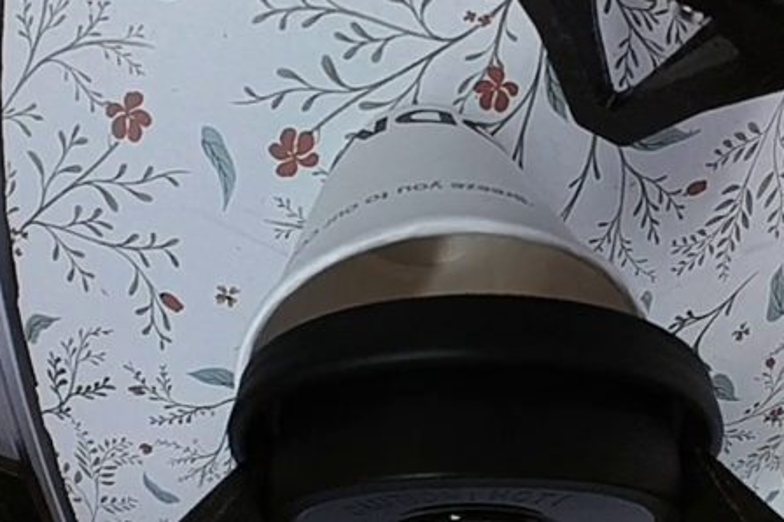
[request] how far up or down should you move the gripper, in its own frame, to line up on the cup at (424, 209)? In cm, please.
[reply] Up 3.5 centimetres.
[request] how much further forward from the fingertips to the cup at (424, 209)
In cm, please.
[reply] 3.8 centimetres.
